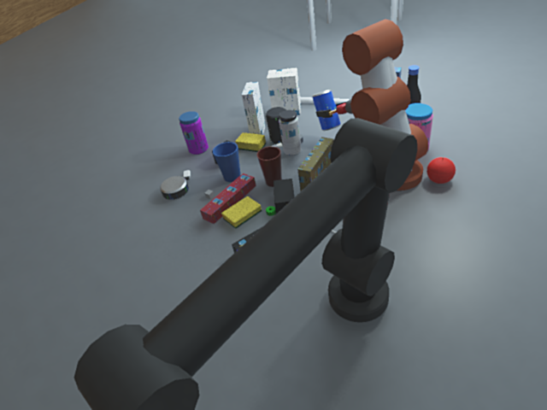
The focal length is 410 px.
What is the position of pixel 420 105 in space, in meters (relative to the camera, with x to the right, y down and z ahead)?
(0.442, -0.300, 1.234)

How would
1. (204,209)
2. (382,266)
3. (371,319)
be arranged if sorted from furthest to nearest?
(204,209)
(371,319)
(382,266)

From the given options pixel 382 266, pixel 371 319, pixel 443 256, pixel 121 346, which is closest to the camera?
pixel 121 346

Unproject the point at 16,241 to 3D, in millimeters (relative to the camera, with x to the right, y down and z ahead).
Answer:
(-781, 110, 1245)

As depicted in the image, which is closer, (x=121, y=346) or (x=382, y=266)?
(x=121, y=346)

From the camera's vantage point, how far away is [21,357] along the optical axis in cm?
92.9

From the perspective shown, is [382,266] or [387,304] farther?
[387,304]

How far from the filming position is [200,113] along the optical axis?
170.5cm

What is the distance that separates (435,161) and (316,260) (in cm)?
44.8

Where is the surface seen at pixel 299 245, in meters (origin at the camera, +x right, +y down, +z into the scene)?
(0.036, 0.057, 0.571)

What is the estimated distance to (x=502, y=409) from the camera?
710 mm

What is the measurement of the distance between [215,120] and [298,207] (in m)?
1.127

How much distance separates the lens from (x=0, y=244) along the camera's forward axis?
1.243 m

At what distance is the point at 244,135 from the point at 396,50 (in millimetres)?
602

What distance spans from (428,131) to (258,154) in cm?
51.4

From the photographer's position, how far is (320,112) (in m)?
1.291

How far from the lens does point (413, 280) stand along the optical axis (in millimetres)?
935

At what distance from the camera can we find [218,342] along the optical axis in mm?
507

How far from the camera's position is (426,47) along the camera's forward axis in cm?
187.4

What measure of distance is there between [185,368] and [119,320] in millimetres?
559

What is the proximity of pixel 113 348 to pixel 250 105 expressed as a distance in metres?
1.060

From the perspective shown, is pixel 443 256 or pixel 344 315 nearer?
pixel 344 315

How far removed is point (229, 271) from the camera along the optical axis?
53.5 cm
